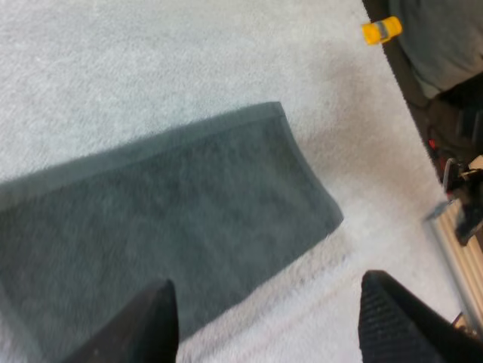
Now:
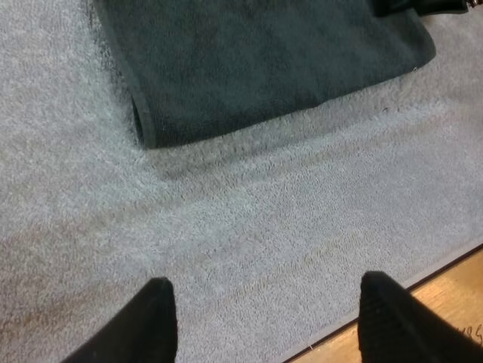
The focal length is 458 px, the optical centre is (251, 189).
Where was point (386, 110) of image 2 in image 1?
[302, 281]
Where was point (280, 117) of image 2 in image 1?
[204, 325]
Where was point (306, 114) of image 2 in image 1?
[229, 311]
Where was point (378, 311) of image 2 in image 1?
on the gripper
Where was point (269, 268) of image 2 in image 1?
out of view
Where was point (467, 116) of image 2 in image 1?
[370, 265]
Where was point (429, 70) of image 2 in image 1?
[334, 228]
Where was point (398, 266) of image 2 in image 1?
out of view
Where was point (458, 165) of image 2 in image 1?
hidden
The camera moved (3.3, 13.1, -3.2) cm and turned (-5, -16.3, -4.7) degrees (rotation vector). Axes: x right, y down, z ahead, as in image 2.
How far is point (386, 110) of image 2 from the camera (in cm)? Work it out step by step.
Match in image 1: (302, 281)
Lens distortion: small
Corrected for the turn = (302, 281) rotated by (5, 16.3, 4.7) degrees = (433, 255)
Shift in y = 255 − 110 = 145 px
Pixels from centre = 255 − 189 = 66 px
Depth = (focal length × move down − pixels from centre × move ahead) / shift = (458 × 13.1 − 66 × (-3.2)) / 145 = (5999.8 − (-211.2)) / 145 = 6211 / 145 = 42.8 cm
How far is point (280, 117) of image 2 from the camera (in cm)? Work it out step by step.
Match in image 1: (204, 325)
Lens distortion: small
Corrected for the turn = (204, 325) rotated by (5, 16.3, 4.7) degrees = (326, 284)
Shift in y = 284 − 117 = 167 px
Pixels from centre = 284 − 189 = 95 px
Depth = (focal length × move down − pixels from centre × move ahead) / shift = (458 × 13.1 − 95 × (-3.2)) / 167 = (5999.8 − (-304)) / 167 = 6303.8 / 167 = 37.7 cm
